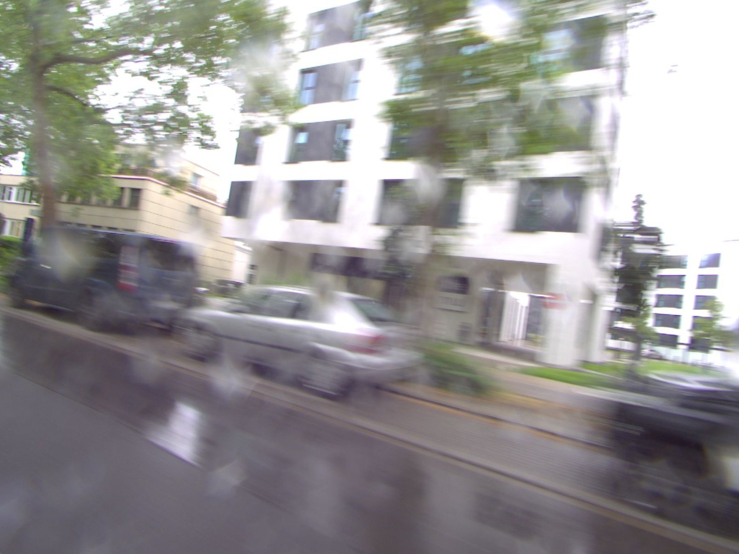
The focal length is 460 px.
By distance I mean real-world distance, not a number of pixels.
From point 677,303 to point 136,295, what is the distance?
81.3 m

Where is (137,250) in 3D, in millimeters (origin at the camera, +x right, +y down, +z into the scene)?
(-4426, -479, 8815)

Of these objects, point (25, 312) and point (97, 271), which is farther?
point (25, 312)

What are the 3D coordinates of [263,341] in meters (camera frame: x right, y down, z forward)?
(-1.57, 0.93, 6.84)

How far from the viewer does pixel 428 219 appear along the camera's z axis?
866 cm

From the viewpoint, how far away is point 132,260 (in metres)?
8.80

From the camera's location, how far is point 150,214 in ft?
107

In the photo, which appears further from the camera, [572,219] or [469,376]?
[572,219]

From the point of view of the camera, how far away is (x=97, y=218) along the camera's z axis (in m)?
33.6

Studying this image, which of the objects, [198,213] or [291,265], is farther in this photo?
[198,213]

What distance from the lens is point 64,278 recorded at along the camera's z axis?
964cm

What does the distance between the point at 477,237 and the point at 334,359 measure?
545 inches

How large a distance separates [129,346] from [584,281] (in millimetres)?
17424

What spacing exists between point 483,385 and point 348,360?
281 centimetres

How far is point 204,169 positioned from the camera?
127 ft

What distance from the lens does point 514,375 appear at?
1195 cm

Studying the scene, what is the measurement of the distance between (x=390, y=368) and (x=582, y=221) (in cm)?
1347

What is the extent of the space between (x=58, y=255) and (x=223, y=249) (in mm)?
30378

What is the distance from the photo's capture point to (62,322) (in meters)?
9.70

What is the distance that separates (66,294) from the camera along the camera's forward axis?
9.60 m

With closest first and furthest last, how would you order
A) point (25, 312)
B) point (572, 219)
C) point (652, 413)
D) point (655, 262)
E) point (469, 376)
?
point (652, 413) → point (469, 376) → point (25, 312) → point (655, 262) → point (572, 219)

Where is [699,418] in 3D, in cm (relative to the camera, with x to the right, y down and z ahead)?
(270, 111, 364)

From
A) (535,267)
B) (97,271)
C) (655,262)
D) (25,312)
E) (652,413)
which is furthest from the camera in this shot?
(535,267)
